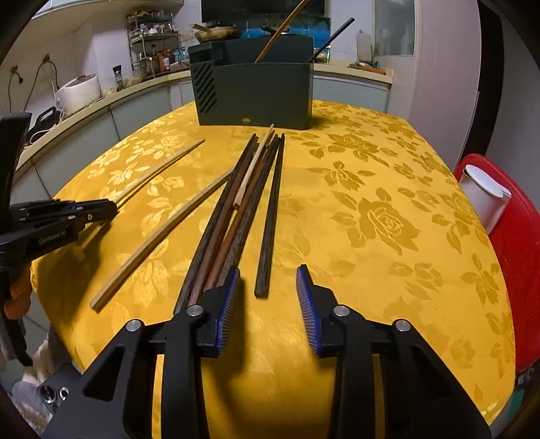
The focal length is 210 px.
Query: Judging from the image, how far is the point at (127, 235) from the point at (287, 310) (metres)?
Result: Estimated: 0.150 m.
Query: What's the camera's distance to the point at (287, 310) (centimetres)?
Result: It's about 11.4 cm away.
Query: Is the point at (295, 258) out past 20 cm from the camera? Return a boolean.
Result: false
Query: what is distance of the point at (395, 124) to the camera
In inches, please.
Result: 15.1 in.
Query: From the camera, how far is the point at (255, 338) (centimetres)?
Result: The camera is 10.2 cm from the point at (255, 338).
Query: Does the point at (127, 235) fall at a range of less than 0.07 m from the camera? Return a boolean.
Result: false
